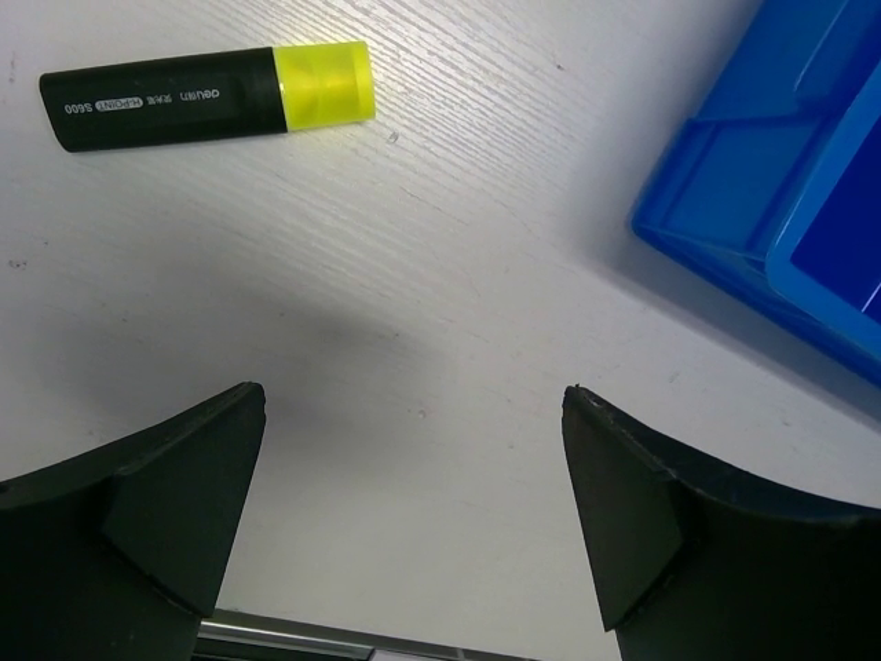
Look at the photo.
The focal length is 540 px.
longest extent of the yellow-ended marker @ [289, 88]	10.4 centimeters
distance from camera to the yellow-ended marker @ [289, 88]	18.0 centimeters
